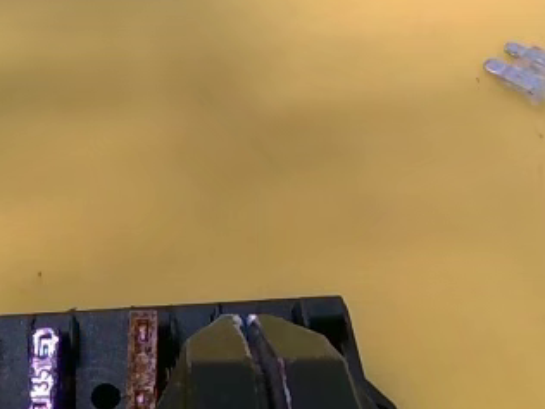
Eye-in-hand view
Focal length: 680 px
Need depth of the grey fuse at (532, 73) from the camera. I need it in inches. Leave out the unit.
7.9

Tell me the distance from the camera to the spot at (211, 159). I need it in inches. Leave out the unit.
6.9

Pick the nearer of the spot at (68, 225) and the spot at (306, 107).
spot at (68, 225)

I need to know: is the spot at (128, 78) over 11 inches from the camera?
No.

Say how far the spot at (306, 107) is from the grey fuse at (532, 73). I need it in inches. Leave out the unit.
2.5

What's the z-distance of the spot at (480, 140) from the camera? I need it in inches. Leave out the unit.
7.5

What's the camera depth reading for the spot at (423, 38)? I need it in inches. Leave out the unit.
8.3

